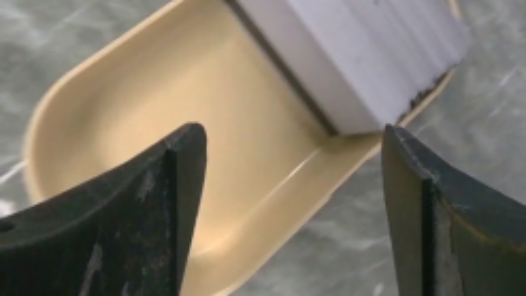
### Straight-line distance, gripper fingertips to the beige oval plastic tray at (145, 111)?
The gap between the jaw tips and the beige oval plastic tray at (145, 111) is about 10.3 centimetres.

